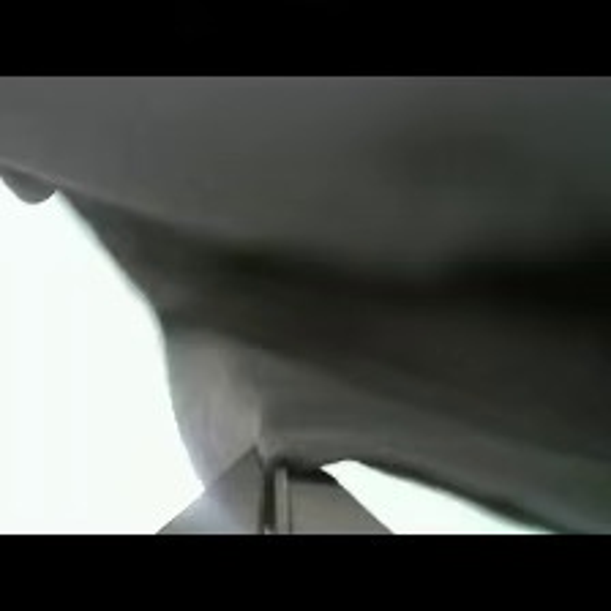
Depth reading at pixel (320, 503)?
approx. 0.147 m
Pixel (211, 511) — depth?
approx. 0.140 m
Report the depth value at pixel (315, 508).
approx. 0.144 m
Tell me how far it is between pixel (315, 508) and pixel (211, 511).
approx. 0.024 m
